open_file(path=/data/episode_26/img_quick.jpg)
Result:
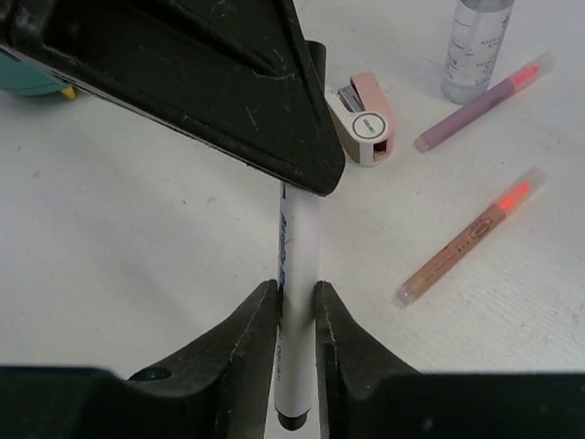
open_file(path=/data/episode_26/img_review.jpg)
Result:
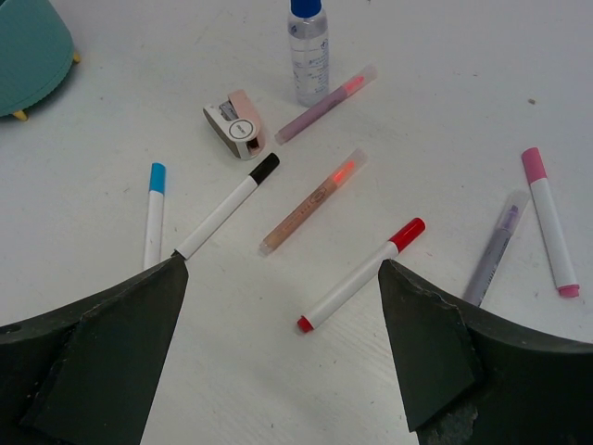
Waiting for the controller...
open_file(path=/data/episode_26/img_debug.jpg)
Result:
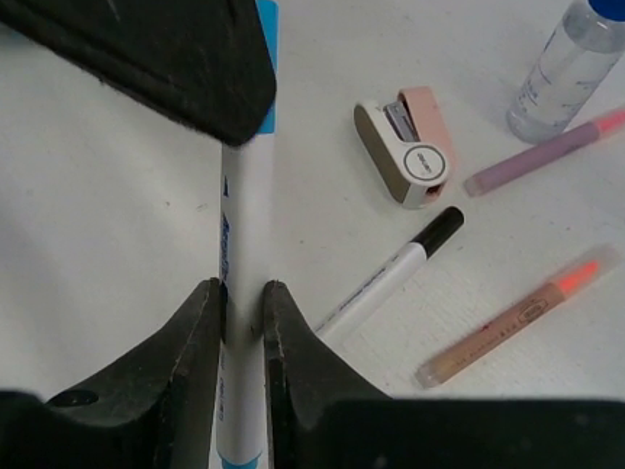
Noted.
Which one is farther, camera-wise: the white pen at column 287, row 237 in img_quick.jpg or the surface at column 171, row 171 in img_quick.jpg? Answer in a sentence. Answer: It's the surface at column 171, row 171 in img_quick.jpg.
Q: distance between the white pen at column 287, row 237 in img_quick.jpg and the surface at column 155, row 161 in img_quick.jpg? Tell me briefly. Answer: Just about 226 mm.
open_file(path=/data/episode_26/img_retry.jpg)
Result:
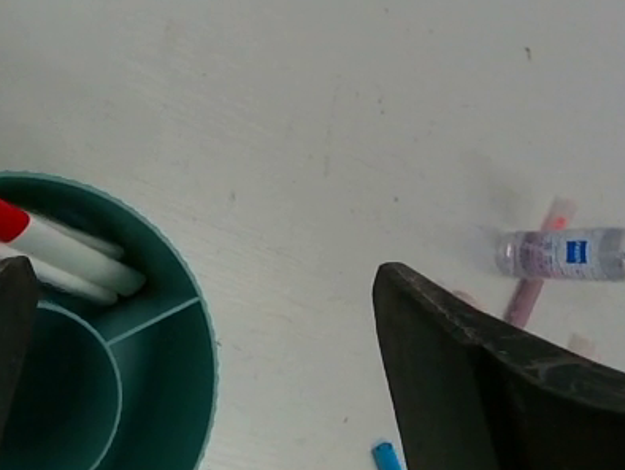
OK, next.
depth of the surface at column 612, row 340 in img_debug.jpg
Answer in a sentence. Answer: I'd estimate 286 mm.
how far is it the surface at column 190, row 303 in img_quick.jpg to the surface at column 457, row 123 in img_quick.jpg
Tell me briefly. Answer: ~210 mm
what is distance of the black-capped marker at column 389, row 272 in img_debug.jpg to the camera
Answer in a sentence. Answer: It's about 292 mm away.
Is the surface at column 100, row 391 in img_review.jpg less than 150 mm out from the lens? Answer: Yep.
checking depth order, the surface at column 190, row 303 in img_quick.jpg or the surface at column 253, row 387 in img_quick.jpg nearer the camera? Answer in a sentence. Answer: The closer one is the surface at column 253, row 387 in img_quick.jpg.
